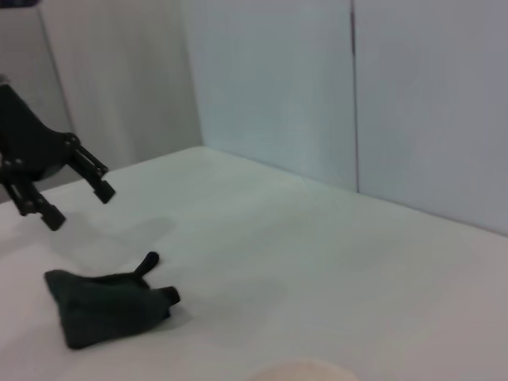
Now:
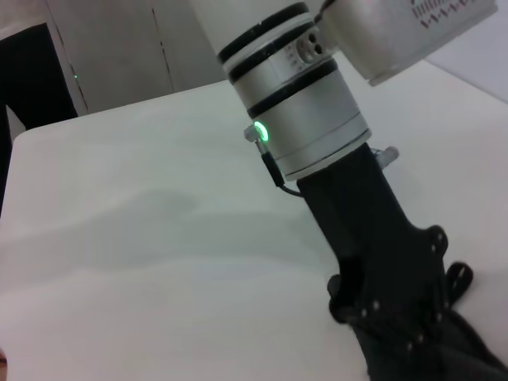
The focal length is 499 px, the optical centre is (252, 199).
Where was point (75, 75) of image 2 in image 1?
out of view
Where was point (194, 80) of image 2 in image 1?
hidden
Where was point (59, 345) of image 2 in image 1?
out of view
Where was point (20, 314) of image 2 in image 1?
out of view
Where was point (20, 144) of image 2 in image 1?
out of view
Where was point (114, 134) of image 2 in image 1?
out of view
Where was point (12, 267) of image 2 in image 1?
out of view
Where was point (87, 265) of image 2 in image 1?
out of view
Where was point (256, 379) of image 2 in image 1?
out of view
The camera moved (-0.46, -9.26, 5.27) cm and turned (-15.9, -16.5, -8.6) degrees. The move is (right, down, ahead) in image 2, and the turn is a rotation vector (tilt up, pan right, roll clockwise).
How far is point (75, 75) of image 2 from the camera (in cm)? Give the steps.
Same point in image 1: out of view, so can't triangulate
Estimated depth ~ 204.3 cm
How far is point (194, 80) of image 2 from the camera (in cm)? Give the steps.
Same point in image 1: hidden, so can't triangulate
Estimated depth ~ 207.2 cm
